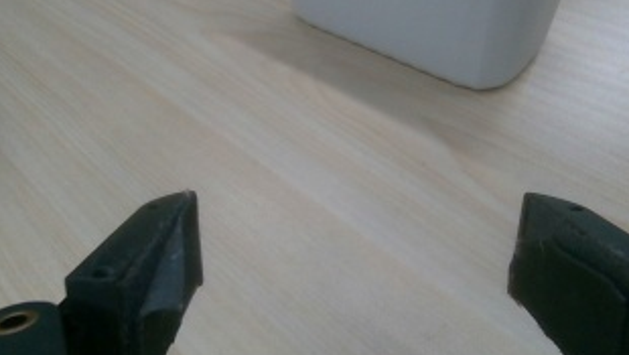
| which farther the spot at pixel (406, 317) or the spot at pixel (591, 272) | spot at pixel (406, 317) |
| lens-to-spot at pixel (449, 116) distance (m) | 0.216 |
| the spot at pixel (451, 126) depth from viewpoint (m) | 0.212 |
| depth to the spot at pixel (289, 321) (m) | 0.165 |
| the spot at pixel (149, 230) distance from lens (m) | 0.078 |
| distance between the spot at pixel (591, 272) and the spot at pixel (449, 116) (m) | 0.151 |
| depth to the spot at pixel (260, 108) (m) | 0.234 |
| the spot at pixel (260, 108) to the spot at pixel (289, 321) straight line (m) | 0.116 |
